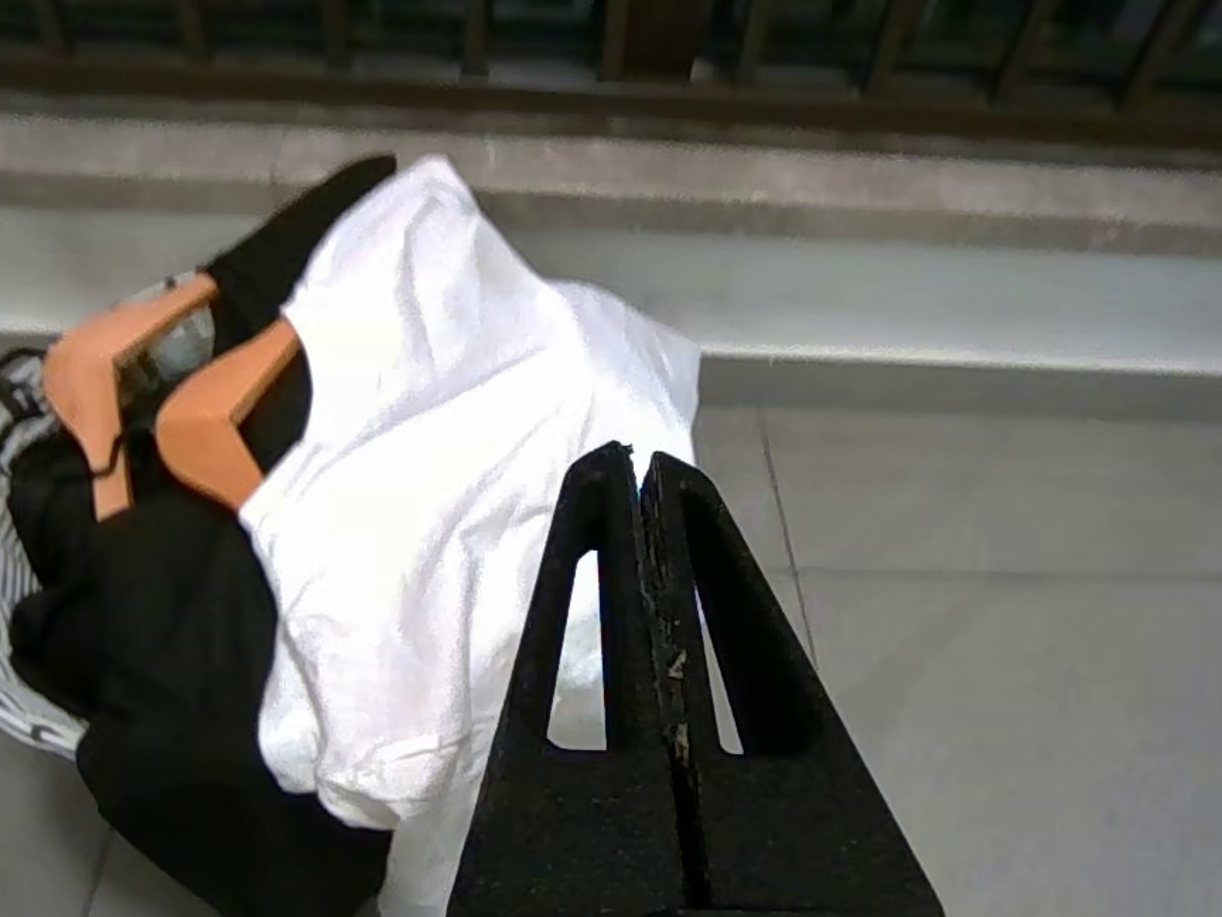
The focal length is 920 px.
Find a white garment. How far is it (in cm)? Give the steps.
Position in the image: (490, 368)
Edges: (280, 780), (542, 280)
Apparent span = √((542 - 280)² + (780 - 280)²) = 564 px
Actual span ≈ 30.0 cm
Depth = focal length · actual span / apparent span = 920 · 30.0 / 564 = 48.9 cm
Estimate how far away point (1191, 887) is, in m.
0.739
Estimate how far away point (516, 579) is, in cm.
44.0
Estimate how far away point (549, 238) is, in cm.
89.8
